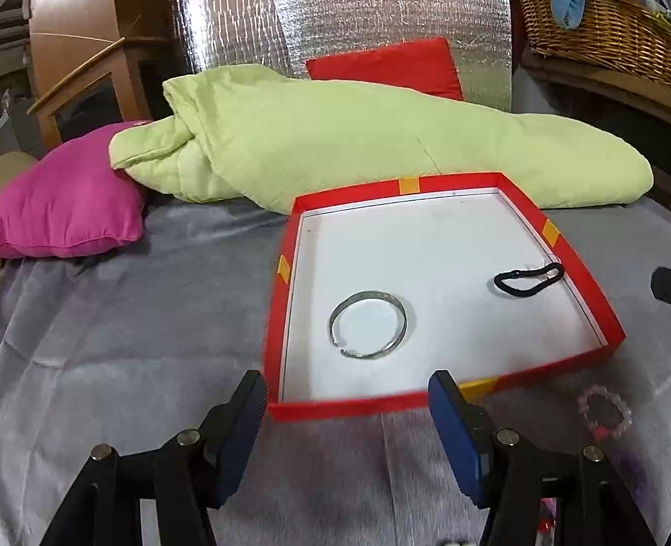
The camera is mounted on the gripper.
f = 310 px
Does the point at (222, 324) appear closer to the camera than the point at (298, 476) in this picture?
no
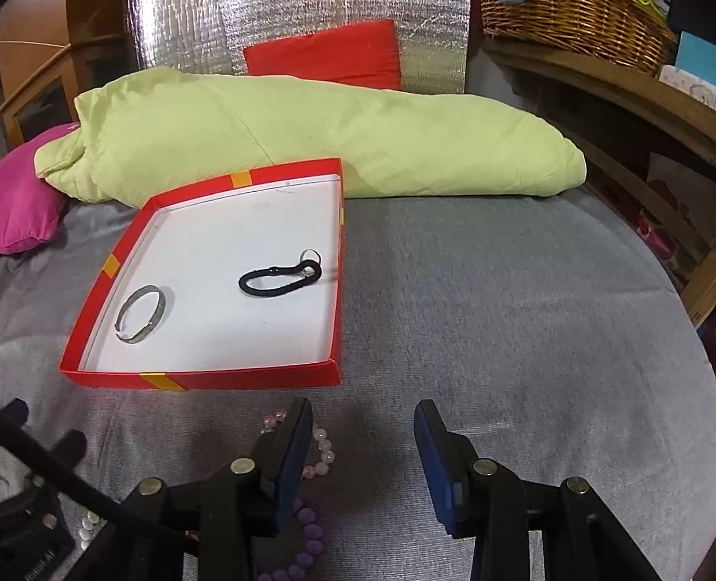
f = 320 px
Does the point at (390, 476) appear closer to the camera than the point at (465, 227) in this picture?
yes
